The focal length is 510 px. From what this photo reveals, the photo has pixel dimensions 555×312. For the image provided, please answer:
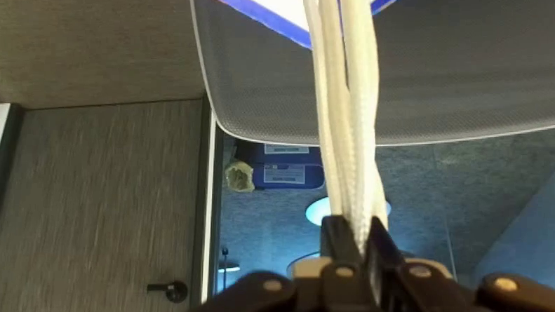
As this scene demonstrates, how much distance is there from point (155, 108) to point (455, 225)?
2498 millimetres

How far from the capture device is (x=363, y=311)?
4.09 inches

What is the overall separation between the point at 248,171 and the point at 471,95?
181.8cm

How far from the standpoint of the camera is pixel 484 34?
1.974ft

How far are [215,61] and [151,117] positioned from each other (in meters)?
1.962

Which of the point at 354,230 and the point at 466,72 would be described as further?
the point at 466,72

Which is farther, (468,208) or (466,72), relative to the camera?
(468,208)

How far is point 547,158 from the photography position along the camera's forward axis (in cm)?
306.8

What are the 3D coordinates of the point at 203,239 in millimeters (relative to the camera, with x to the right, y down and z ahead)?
(-310, 348, 2111)

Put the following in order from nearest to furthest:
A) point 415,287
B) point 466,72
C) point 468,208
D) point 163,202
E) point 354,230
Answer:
point 415,287 < point 354,230 < point 466,72 < point 163,202 < point 468,208

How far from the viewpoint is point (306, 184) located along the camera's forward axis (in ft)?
8.114

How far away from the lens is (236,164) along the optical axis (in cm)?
235.6

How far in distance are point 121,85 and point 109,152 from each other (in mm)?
317

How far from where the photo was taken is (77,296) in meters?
2.058

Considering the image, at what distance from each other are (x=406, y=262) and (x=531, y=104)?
52.7 centimetres

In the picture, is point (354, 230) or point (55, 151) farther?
point (55, 151)

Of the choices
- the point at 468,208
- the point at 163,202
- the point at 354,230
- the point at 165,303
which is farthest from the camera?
the point at 468,208

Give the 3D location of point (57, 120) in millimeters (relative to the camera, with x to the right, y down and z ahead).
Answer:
(-1085, -176, 2515)

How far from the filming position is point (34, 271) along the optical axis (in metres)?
2.131

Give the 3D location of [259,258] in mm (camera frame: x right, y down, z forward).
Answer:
(-161, 896, 4442)

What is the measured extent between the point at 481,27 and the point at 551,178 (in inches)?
119.35

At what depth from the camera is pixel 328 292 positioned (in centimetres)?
11.7

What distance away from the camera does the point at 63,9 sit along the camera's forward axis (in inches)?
77.54
